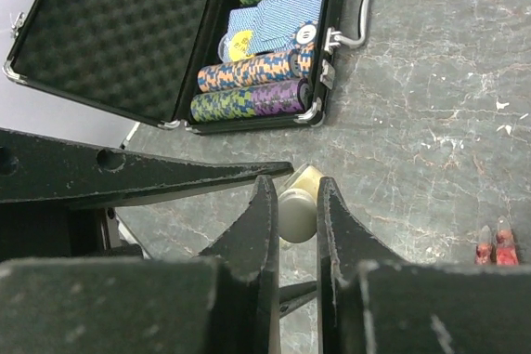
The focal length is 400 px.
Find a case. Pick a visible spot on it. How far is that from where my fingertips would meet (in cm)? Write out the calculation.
Where the fingertips would meet: pixel (301, 185), depth ~ 15.0 cm
Case: pixel (121, 31), depth ~ 54.5 cm
Ahead = object depth - fingertip depth = 54.5 - 15.0 = 39.5 cm
Right of the fingertips ~ -25.1 cm
Down from the fingertips ~ -16.5 cm
Straight-line distance = sqrt(ahead**2 + right**2 + down**2) = sqrt(39.5**2 + (-25.1)**2 + (-16.5)**2) = 49.6 cm
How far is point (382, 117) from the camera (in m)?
0.432
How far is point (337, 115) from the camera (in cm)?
46.4
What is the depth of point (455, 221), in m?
0.354
